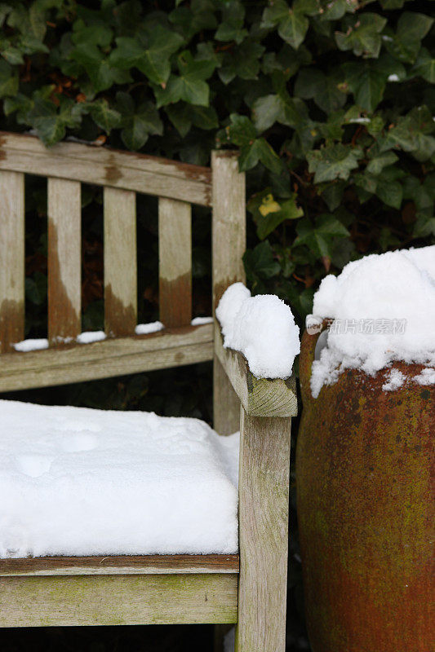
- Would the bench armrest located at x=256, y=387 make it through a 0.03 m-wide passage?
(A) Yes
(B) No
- (B) No
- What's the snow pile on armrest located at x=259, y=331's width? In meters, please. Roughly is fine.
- 0.1 m
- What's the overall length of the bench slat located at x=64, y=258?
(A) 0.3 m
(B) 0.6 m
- (A) 0.3 m
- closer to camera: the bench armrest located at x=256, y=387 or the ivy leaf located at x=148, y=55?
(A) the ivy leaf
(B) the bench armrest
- (B) the bench armrest
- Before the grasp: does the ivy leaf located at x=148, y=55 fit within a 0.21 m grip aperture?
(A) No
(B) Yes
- (B) Yes
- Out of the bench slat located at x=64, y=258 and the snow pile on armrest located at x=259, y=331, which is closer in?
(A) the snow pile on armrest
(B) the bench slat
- (A) the snow pile on armrest
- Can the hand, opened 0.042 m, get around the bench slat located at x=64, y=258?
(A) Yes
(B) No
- (B) No
